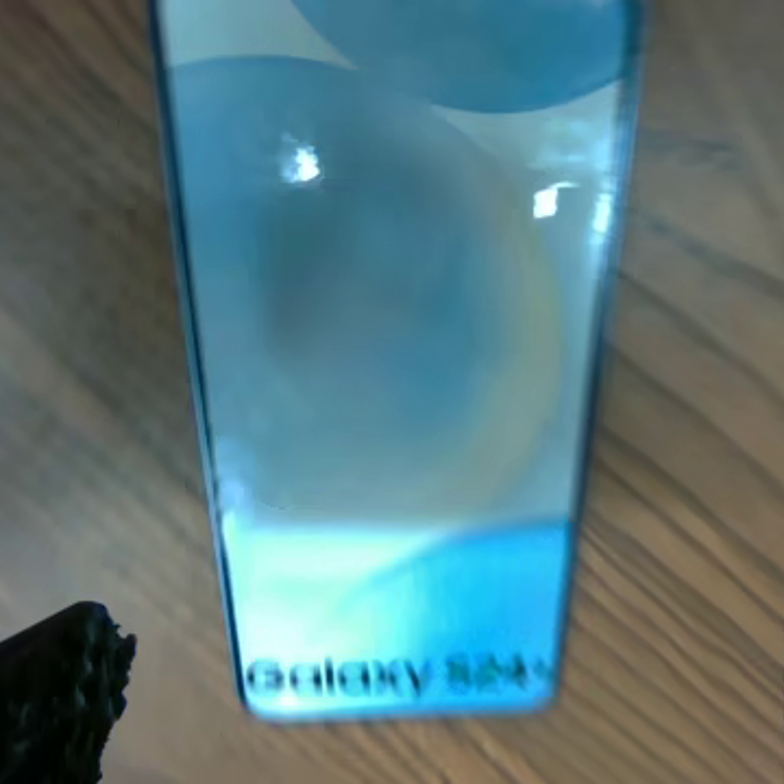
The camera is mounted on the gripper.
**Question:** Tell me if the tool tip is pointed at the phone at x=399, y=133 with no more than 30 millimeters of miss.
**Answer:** nope

